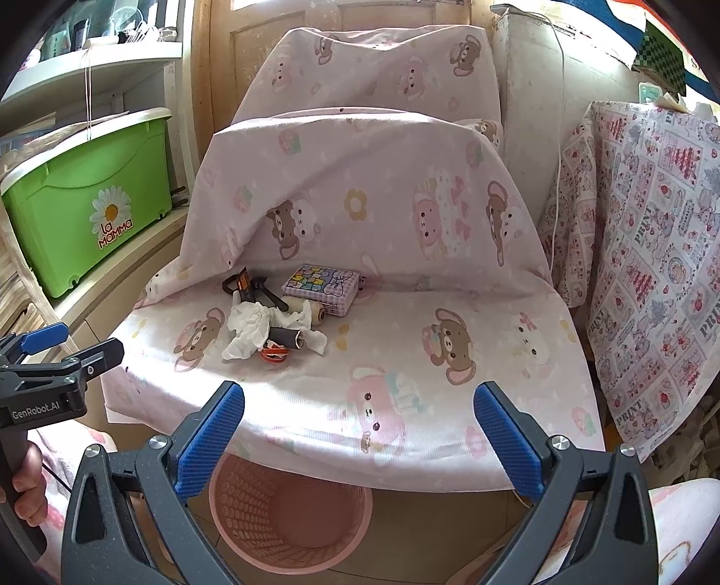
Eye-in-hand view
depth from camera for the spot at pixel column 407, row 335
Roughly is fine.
Close to 27cm.
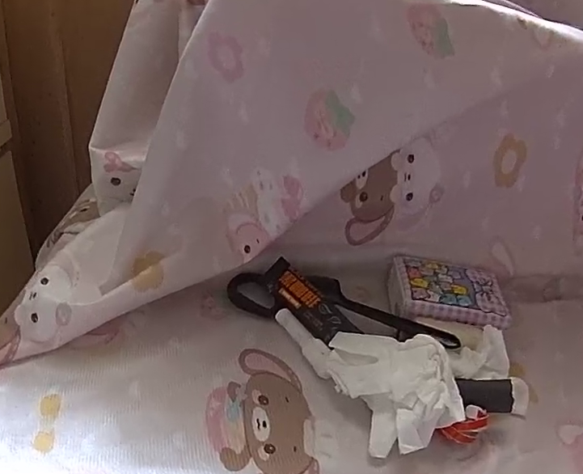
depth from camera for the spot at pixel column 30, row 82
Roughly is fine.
Close to 65cm.
